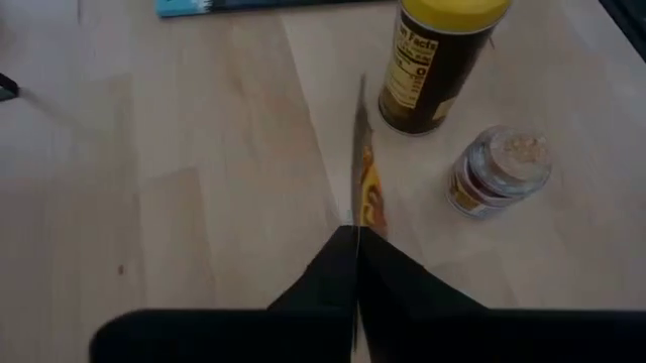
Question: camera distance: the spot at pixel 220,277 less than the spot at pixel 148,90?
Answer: yes

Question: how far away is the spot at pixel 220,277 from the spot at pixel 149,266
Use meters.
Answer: 0.047 meters

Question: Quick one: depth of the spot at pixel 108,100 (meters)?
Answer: 0.249 meters

